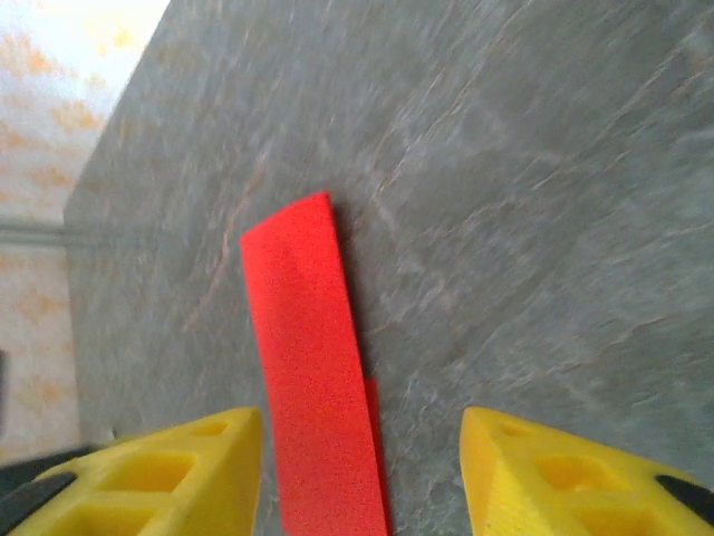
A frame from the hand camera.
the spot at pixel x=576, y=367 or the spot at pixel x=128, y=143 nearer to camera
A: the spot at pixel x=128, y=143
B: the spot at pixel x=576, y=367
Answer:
B: the spot at pixel x=576, y=367
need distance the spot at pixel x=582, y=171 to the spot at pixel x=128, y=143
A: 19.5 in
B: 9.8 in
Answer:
A: 19.5 in
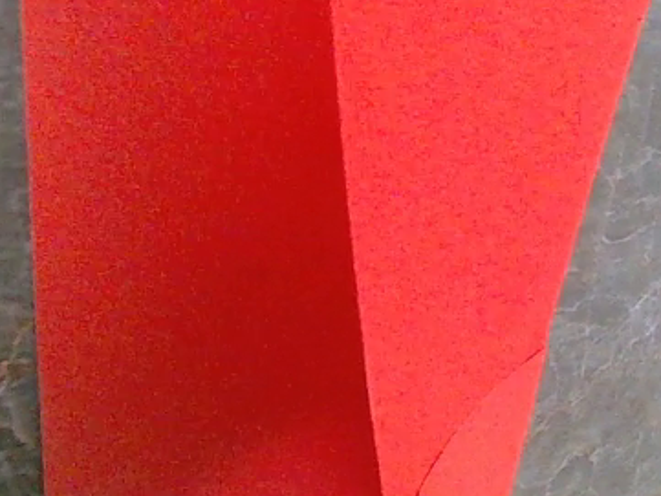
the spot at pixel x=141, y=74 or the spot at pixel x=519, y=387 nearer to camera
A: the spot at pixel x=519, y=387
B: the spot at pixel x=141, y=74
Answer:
B: the spot at pixel x=141, y=74
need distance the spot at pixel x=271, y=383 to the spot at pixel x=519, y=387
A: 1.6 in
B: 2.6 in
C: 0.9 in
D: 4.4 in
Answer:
B: 2.6 in
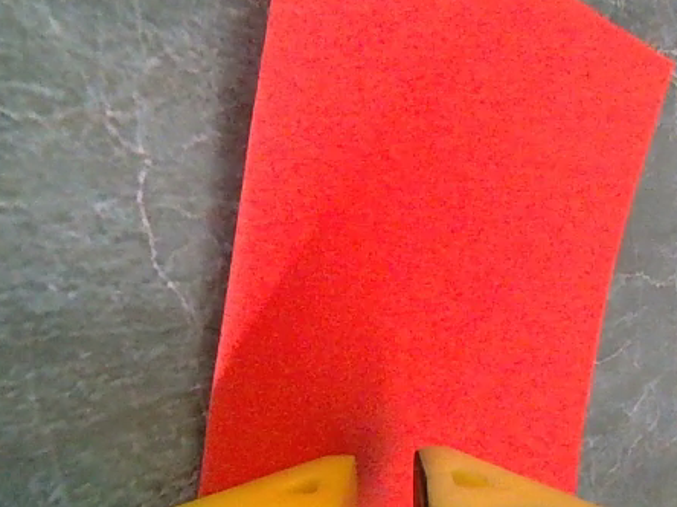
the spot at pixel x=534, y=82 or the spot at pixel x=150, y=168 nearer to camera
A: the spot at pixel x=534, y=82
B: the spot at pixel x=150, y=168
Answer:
B: the spot at pixel x=150, y=168
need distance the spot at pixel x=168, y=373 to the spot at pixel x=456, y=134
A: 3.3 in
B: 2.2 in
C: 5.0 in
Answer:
B: 2.2 in
